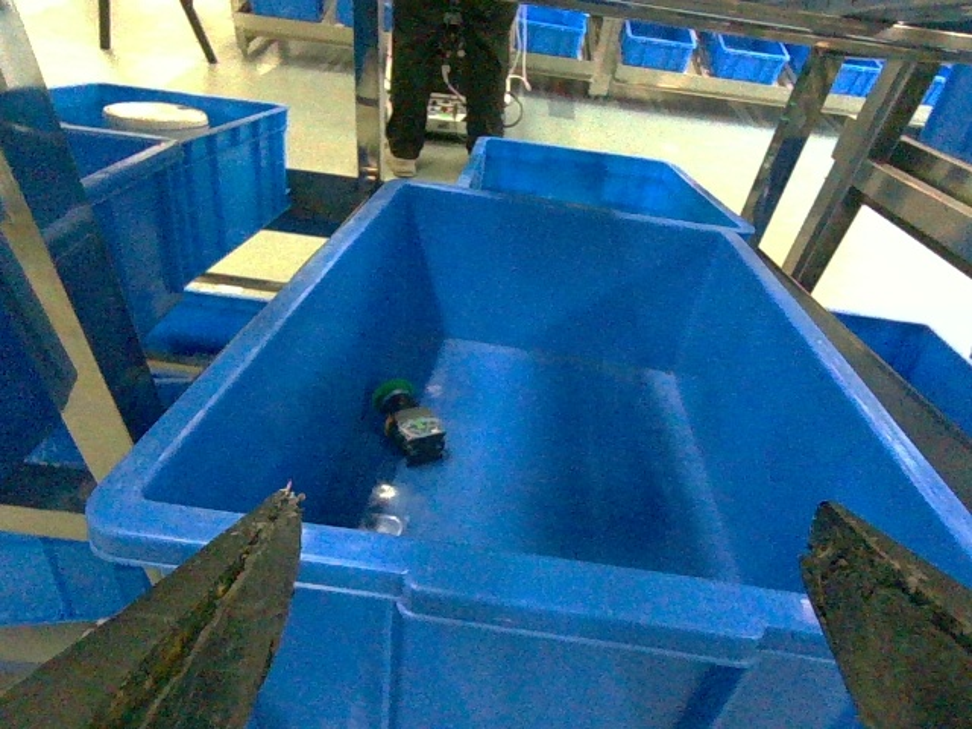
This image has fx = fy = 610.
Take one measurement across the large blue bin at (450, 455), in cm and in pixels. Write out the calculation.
Physical size ≈ 35.8 cm
Endpoints: (128, 455), (921, 455)
Size in pixels = 921 - 128 = 793 px
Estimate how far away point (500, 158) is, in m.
0.981
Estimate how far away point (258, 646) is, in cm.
8.7
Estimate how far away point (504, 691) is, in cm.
23.7
